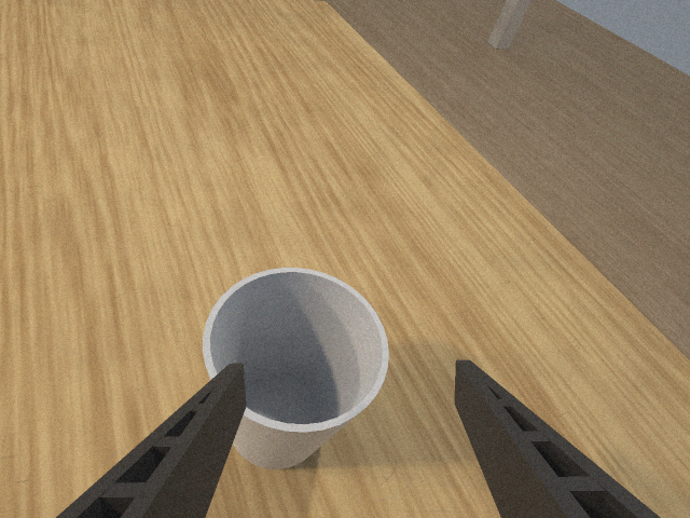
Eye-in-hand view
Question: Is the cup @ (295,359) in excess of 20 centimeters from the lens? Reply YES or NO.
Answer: YES

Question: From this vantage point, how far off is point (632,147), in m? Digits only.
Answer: 2.279

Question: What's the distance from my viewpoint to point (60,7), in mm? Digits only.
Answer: 539

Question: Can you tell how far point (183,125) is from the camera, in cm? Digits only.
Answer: 42.8

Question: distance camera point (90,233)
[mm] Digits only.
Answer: 311

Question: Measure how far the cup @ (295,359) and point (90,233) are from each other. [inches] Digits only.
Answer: 7.4

